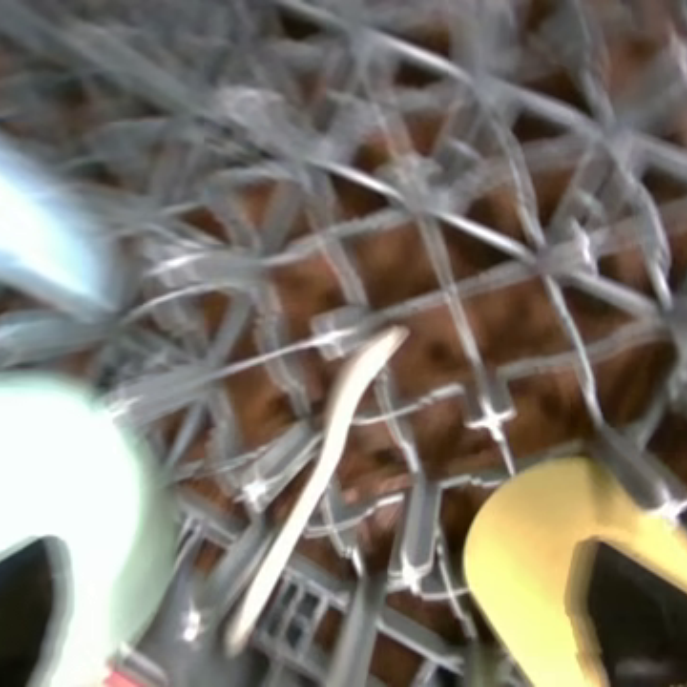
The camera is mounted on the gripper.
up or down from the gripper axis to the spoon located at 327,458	Down.
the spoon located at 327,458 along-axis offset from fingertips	13.3 cm.
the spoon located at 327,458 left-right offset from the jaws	Right by 0.2 cm.
